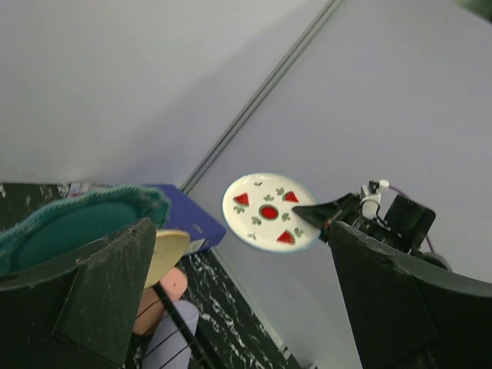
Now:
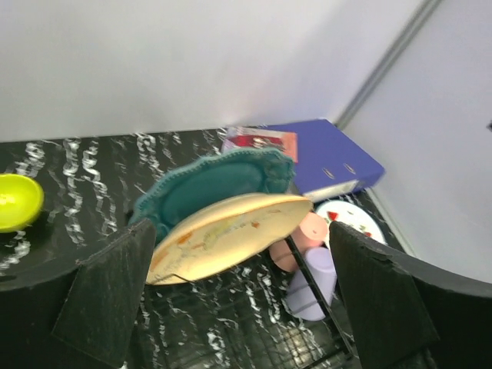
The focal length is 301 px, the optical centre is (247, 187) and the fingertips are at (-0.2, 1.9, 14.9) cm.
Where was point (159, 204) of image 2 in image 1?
[20, 244]
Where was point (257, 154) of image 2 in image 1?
[142, 193]
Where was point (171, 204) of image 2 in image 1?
[32, 246]
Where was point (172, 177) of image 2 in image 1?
[52, 209]
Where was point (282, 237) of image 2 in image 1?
[151, 285]
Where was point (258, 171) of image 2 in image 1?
[135, 213]
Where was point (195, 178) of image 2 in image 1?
[72, 215]
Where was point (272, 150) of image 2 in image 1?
[155, 190]
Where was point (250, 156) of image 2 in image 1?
[136, 194]
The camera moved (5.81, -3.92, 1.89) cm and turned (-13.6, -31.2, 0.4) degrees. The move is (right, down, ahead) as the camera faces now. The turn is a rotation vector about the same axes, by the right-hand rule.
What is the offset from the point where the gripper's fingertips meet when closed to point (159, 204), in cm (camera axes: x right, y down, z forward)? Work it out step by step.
Match in image 1: (20, 244)
Lens distortion: small
Without the rotation = (20, 244) rotated by (13.6, 31.2, -0.4) degrees = (218, 167)
Parallax in x = 218 − 159 = 59 px
Pixels from centre = 218 − 247 = -29 px
Depth = (focal length × move right − pixels from centre × move ahead) ÷ parallax = (301 × 5.81 − (-29) × 1.89) ÷ 59 = (1748.81 − (-54.81)) ÷ 59 = 1803.62 ÷ 59 = 30.6 cm
Right of the camera = (x − centre x) × depth ÷ focal length = (159 − 247) × 30.6 ÷ 301 = -8.9 cm
Down from the camera = (y − centre y) × depth ÷ focal length = (204 − 187) × 30.6 ÷ 301 = 1.7 cm
Offset = (right, down, depth) − fingertips = (-8.9, 1.7, 30.6) − (-0.2, 1.9, 14.9) = (-8.7, -0.2, 15.7) cm
If I closed now, would that point be between the fingertips? no
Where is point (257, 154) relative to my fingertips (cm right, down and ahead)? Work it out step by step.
Match in image 1: (142, 193)
Lens distortion: small
Without the rotation = (142, 193) rotated by (13.6, 31.2, -0.4) degrees = (311, 120)
Parallax in x = 311 − 257 = 54 px
Pixels from centre = 311 − 247 = 64 px
Depth = (focal length × move right − pixels from centre × move ahead) ÷ parallax = (301 × 5.81 − 64 × 1.89) ÷ 54 = (1748.81 − 120.96) ÷ 54 = 1627.85 ÷ 54 = 30.1 cm
Right of the camera = (x − centre x) × depth ÷ focal length = (257 − 247) × 30.1 ÷ 301 = 1.0 cm
Down from the camera = (y − centre y) × depth ÷ focal length = (154 − 187) × 30.1 ÷ 301 = -3.3 cm
Offset = (right, down, depth) − fingertips = (1.0, -3.3, 30.1) − (-0.2, 1.9, 14.9) = (1.2, -5.2, 15.2) cm
If I closed now, would that point be between the fingertips? no
